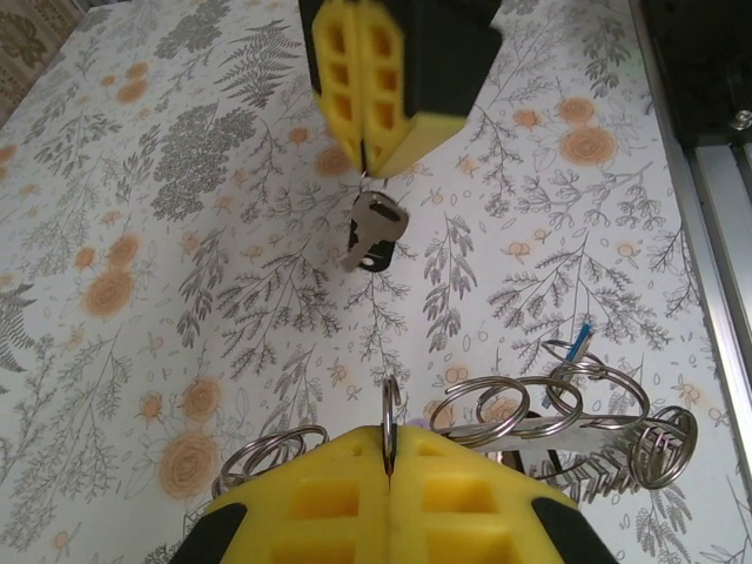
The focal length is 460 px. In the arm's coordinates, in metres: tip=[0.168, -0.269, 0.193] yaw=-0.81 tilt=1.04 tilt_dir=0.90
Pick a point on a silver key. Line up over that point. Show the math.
Silver key: at (377, 214)
Going straight down, the gripper lands at: (465, 526)
Offset right in the picture ≈ -0.015 m
Offset up in the picture ≈ 0.111 m
Picture right, in the arm's axes = (cos(yaw), sin(yaw)) = (cos(-0.81), sin(-0.81)) = (0.689, -0.724)
Picture up, in the arm's axes = (-sin(yaw), cos(yaw)) = (0.724, 0.689)
Move = offset right * picture right + offset up * picture up = -0.015 * (0.689, -0.724) + 0.111 * (0.724, 0.689) = (0.070, 0.087) m
Target = tip + move = (0.168, -0.269) + (0.070, 0.087) = (0.238, -0.182) m
Distance to move = sqrt(0.070^2 + 0.087^2) = 0.112 m
Lined up before moving (within 0.02 m)? 0.112 >= 0.02, so no
